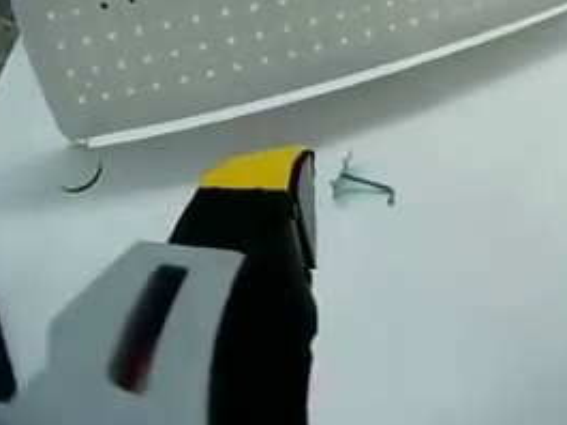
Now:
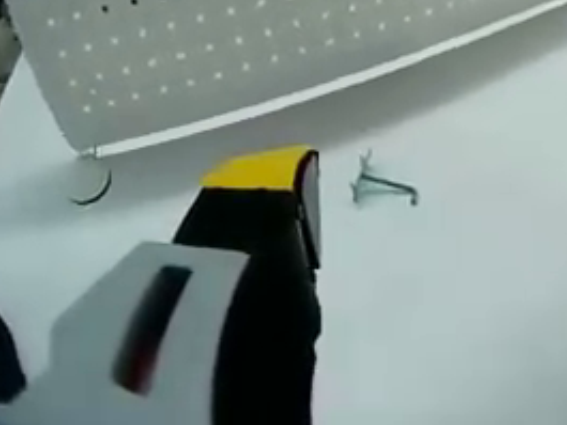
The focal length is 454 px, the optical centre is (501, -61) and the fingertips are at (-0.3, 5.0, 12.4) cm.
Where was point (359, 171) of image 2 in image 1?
[340, 171]
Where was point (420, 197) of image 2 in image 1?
[397, 197]
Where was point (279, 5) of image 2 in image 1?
[271, 9]
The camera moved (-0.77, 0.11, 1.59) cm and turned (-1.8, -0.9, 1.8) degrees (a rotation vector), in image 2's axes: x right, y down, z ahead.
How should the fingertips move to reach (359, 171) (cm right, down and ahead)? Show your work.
In image 1: (340, 171)
Lens distortion: too large to triangulate
Depth ≈ 28.2 cm
Right of the camera ≈ -10.1 cm
Down from the camera ≈ 16.6 cm
Offset = (right, down, depth) − fingertips = (-10.1, 16.6, 28.2) − (-0.3, 5.0, 12.4) = (-9.8, 11.6, 15.8) cm
Would the fingertips close on that exact spot? no
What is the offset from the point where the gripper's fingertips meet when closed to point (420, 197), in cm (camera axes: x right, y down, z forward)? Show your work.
In image 1: (397, 197)
Lens distortion: too large to triangulate
Depth ≈ 26.6 cm
Right of the camera ≈ -5.4 cm
Down from the camera ≈ 17.4 cm
Offset = (right, down, depth) − fingertips = (-5.4, 17.4, 26.6) − (-0.3, 5.0, 12.4) = (-5.1, 12.4, 14.2) cm
Would the fingertips close on that exact spot? no
